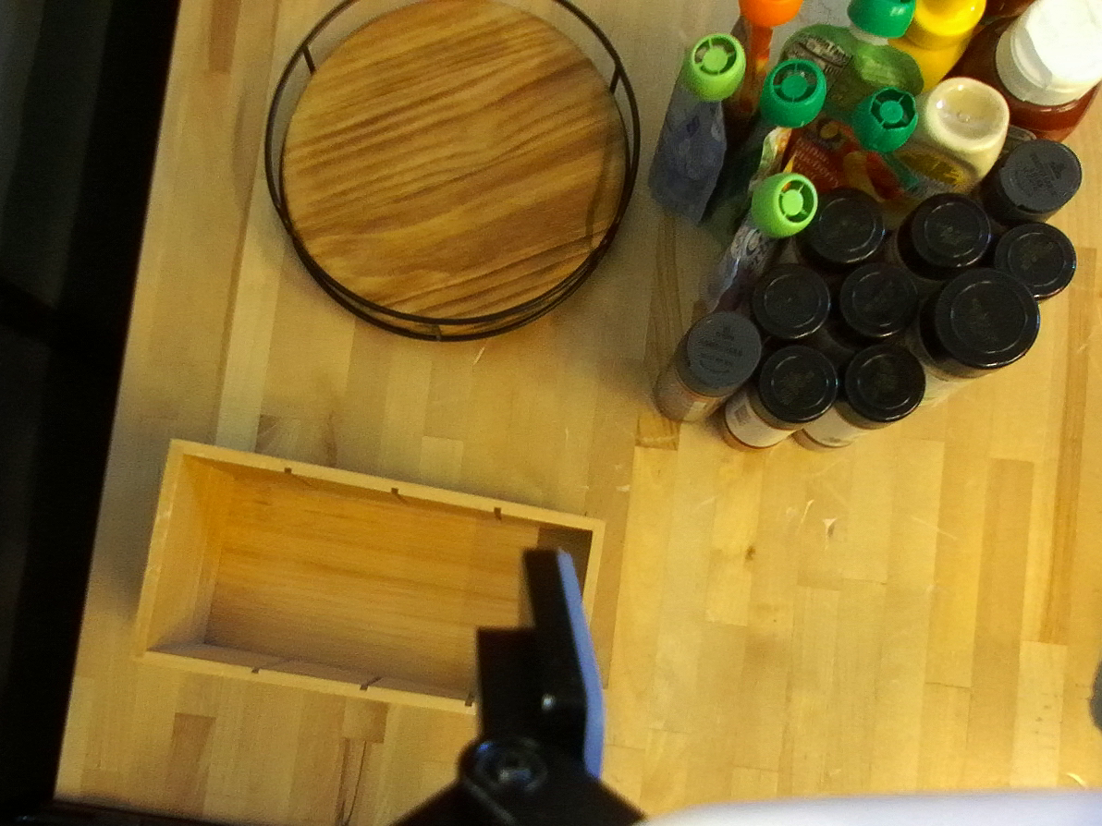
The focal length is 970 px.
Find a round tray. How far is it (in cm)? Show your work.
Position in the image: (450, 137)
Endpoints: (265, 170), (637, 170)
Apparent size = 637 - 265 = 372 px
Physical size ~ 24.8 cm
Distance = focal length * physical size / apparent size = 970 * 24.8 / 372 = 64.7 cm
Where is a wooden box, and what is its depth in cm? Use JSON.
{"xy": [333, 573], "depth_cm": 63.9}
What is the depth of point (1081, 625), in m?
0.612
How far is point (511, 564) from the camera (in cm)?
63.3
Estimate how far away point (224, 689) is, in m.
0.644
